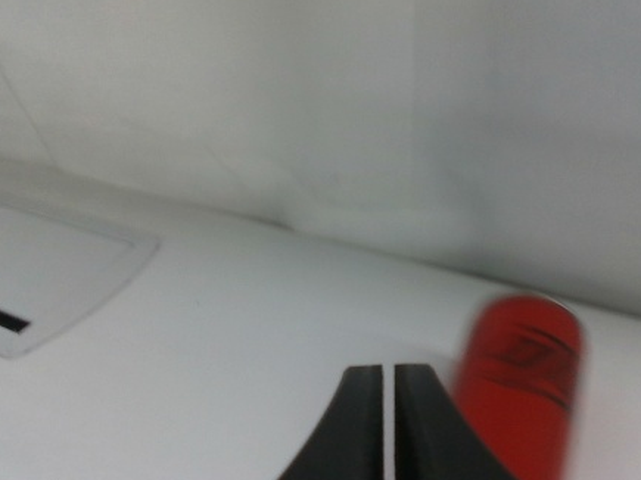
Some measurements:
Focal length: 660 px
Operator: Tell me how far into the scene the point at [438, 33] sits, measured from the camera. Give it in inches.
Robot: Somewhere near 13.8 in.
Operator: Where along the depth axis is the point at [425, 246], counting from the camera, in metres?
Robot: Its depth is about 0.449 m.
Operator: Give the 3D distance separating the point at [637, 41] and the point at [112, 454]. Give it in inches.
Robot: About 12.7 in.
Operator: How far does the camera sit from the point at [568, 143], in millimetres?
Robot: I'd say 357 mm.
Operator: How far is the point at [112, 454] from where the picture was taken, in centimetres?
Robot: 33.8 cm, roughly.
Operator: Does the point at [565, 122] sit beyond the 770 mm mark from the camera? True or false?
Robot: false
